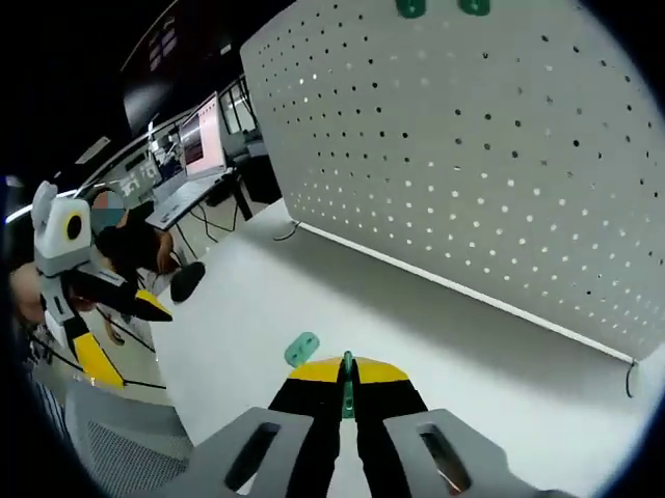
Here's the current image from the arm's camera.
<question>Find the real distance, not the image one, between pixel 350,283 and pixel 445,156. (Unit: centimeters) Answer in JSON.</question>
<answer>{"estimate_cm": 20}</answer>
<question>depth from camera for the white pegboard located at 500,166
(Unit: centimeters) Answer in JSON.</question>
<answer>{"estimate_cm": 14}</answer>
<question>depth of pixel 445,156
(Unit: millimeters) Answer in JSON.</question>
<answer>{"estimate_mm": 167}</answer>
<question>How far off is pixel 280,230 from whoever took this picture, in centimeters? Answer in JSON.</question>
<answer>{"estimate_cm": 44}</answer>
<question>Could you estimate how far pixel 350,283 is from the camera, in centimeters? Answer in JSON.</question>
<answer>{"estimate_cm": 30}</answer>
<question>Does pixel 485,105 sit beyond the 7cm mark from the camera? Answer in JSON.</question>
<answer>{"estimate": true}</answer>
